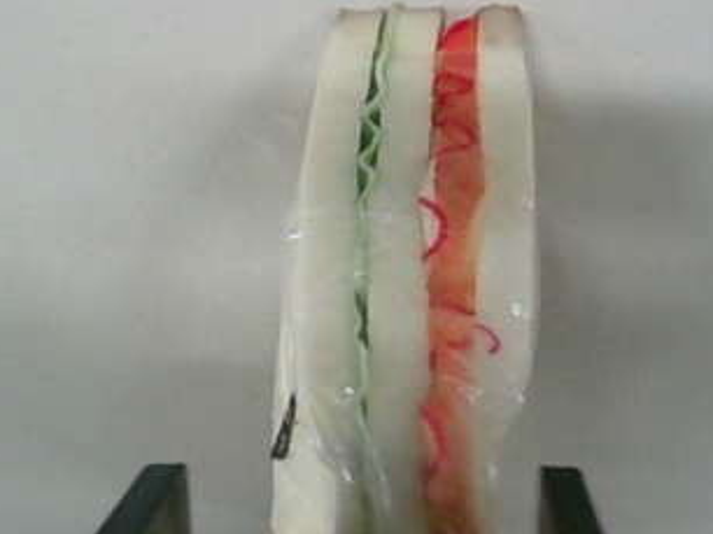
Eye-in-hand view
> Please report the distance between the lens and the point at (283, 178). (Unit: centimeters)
Looks like 23.7 centimeters.
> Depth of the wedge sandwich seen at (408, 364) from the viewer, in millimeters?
Looks like 163 millimeters.
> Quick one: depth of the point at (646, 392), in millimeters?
Roughly 253 millimeters from the viewpoint.
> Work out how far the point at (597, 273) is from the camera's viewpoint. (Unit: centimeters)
Roughly 24.1 centimeters.
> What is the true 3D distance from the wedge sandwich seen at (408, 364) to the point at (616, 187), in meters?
About 0.099 meters, straight-line.
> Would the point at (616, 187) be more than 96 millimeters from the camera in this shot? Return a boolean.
True
